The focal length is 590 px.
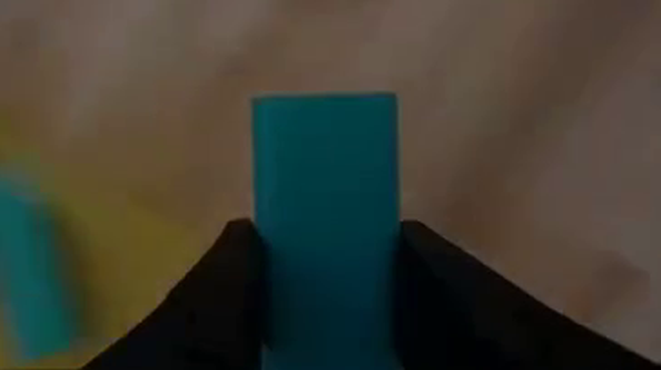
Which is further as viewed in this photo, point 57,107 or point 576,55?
point 57,107

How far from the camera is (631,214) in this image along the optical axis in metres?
0.21

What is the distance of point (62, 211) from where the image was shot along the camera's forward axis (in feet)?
0.75

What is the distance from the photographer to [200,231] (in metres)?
0.23

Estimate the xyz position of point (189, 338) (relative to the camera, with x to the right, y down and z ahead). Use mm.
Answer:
(-15, 17, 64)

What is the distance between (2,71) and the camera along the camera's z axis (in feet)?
0.78

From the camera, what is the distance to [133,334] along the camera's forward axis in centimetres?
6.5

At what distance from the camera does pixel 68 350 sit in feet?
0.73

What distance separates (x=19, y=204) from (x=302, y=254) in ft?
0.58

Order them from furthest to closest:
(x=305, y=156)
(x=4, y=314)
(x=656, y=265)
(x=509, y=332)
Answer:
(x=4, y=314)
(x=656, y=265)
(x=305, y=156)
(x=509, y=332)

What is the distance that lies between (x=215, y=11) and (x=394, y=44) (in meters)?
0.07

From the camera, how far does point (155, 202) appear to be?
0.23m

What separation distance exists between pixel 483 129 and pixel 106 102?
147 millimetres

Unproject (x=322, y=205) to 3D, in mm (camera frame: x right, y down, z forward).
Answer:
(-2, 3, 96)

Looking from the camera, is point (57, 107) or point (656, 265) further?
point (57, 107)

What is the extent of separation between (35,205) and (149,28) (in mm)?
86

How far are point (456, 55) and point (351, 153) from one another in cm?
13.3

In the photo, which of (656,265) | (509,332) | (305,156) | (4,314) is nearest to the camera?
(509,332)

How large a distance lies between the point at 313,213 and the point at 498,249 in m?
0.13

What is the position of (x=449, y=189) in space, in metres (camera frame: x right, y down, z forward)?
(0.042, 0.001, 0.215)

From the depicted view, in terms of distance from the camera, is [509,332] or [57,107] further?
[57,107]

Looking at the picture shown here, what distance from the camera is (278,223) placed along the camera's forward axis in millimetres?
95

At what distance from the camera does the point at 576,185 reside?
0.687ft
